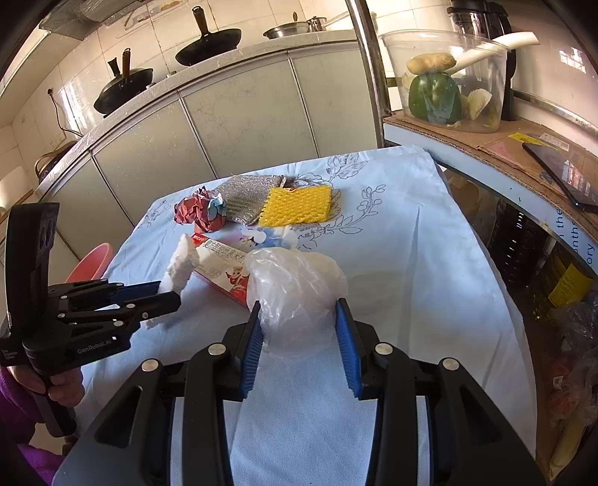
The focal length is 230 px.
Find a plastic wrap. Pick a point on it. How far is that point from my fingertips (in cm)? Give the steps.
Where the fingertips would meet: pixel (301, 310), depth ~ 12.9 cm
Plastic wrap: pixel (298, 287), depth ~ 10.9 cm
Ahead = object depth - fingertip depth = 10.9 - 12.9 = -2.0 cm
Right of the fingertips ~ -0.2 cm
Down from the fingertips ~ -1.7 cm
Straight-line distance = sqrt(ahead**2 + right**2 + down**2) = sqrt((-2.0)**2 + (-0.2)**2 + (-1.7)**2) = 2.6 cm
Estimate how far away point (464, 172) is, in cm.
24.4
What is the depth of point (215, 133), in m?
0.68
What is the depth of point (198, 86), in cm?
56.2
